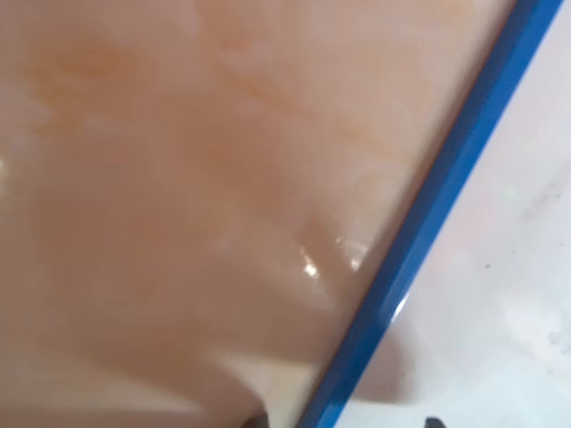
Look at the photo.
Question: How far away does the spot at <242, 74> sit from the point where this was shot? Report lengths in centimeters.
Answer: 6.5 cm

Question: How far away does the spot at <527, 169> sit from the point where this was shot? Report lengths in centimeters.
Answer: 7.9 cm

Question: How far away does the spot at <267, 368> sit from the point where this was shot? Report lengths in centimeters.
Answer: 9.4 cm

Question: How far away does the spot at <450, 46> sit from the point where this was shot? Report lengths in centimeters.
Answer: 6.8 cm

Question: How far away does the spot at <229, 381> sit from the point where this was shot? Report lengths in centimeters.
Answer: 9.3 cm

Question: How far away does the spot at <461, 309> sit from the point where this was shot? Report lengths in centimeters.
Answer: 9.6 cm

